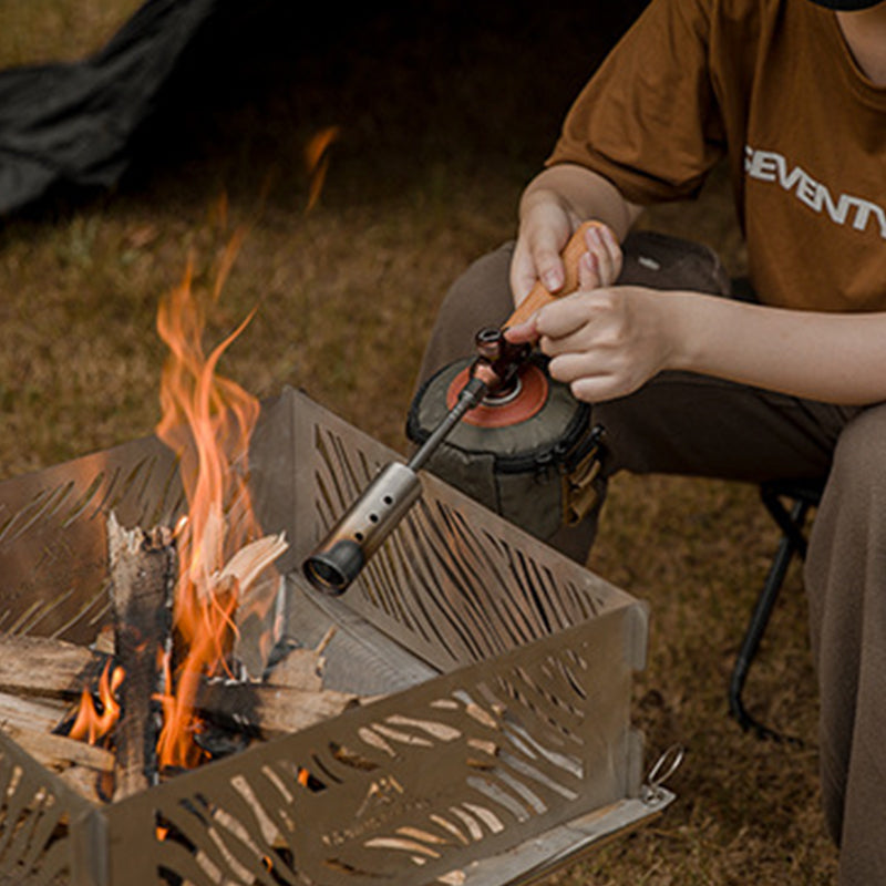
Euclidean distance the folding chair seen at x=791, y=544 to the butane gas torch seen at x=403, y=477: 0.65 meters
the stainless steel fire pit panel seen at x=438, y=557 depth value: 1.96 meters
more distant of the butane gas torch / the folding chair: The folding chair
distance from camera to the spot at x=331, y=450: 2.00 meters
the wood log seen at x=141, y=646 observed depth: 1.85 meters
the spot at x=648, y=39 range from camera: 2.14 meters
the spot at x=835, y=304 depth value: 2.08 meters
